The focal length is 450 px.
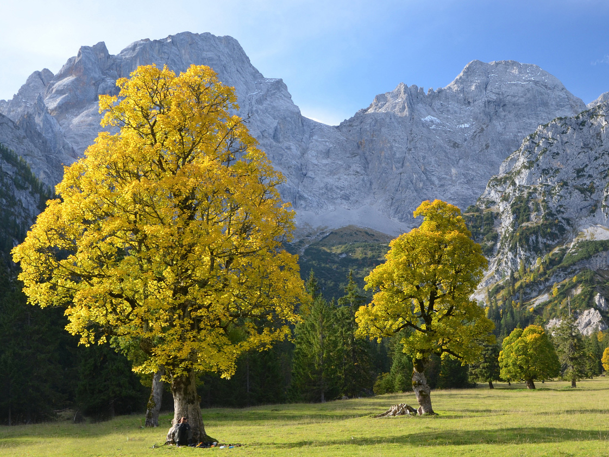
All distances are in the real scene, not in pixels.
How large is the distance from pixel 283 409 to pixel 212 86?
1508 inches

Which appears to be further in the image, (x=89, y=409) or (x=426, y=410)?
(x=89, y=409)

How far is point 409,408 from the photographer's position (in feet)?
109

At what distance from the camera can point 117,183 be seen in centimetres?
2047

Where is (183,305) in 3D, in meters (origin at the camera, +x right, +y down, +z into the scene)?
(-5.52, 3.52, 20.72)

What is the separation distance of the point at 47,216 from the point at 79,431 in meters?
22.7

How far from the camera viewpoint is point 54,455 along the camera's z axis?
834 inches

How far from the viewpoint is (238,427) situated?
3172 cm

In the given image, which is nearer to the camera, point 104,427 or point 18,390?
point 104,427

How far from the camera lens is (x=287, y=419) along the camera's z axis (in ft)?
123

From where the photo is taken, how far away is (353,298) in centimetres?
7361

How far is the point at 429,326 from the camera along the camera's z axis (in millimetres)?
31933

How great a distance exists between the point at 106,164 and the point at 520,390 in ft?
236

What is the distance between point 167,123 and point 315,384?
5066 centimetres

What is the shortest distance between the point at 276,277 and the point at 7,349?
43252mm

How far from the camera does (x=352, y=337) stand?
7033 cm

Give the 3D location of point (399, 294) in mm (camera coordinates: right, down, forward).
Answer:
(6852, 4734, 31744)

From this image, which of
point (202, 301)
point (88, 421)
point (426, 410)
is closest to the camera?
point (202, 301)

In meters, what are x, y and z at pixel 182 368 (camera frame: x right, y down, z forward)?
(-5.49, 6.35, 20.48)

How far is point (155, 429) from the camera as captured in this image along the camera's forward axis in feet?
104

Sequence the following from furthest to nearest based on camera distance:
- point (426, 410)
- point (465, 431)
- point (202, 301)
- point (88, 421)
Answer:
point (88, 421) → point (426, 410) → point (465, 431) → point (202, 301)

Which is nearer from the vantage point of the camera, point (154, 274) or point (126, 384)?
point (154, 274)

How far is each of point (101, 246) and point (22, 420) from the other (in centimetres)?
4201
